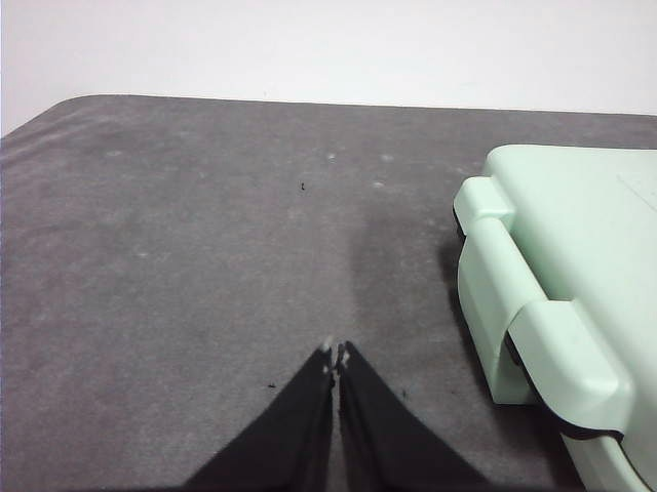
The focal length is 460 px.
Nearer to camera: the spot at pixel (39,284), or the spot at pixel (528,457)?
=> the spot at pixel (528,457)
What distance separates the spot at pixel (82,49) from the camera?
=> 63.6 centimeters
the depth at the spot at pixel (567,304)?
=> 19.9 centimeters
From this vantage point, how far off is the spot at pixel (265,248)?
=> 36.3 centimeters
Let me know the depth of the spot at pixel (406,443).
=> 7.4 centimeters
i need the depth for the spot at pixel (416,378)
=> 26.2 centimeters
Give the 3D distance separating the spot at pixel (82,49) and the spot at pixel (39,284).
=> 45.9 centimeters
